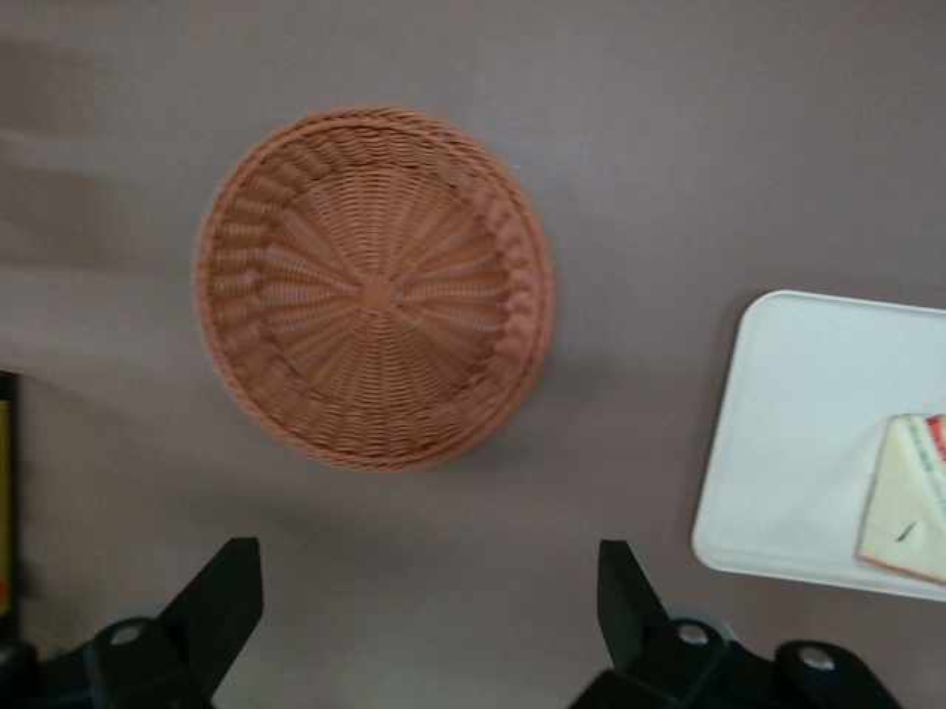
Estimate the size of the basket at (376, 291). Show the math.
Actual span: about 28.9 cm
Edges: (374, 108), (374, 470)
Span in the image = 470 - 108 = 362 px
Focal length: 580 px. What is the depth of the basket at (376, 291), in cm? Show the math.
Depth = focal length * actual span / span in the image = 580 * 28.9 / 362 = 46.3 cm
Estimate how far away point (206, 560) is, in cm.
58.3
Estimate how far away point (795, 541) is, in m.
0.535
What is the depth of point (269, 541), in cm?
57.3
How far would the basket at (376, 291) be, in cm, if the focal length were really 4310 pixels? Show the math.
Depth = focal length * actual span / span in the image = 4310 * 28.9 / 362 = 344.1 cm
